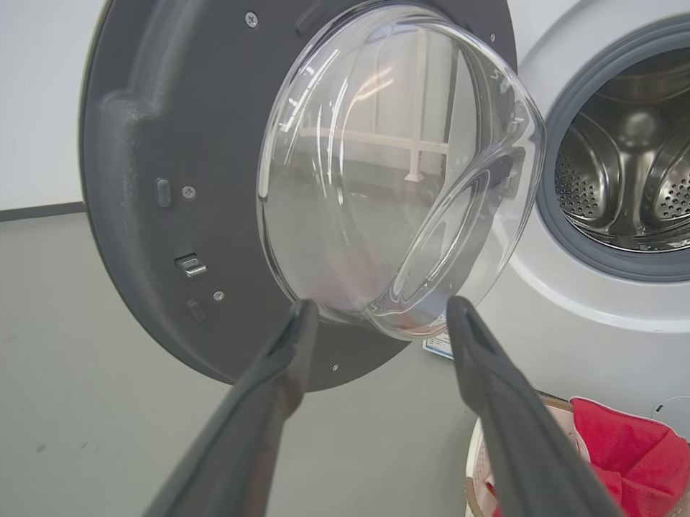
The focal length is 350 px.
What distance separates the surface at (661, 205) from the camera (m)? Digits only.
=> 0.605
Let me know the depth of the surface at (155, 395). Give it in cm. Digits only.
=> 66.0
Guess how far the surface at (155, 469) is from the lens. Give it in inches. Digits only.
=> 21.4
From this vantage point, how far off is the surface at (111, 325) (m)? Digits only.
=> 0.829
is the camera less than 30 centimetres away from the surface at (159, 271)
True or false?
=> True
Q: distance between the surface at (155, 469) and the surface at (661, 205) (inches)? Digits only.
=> 39.1
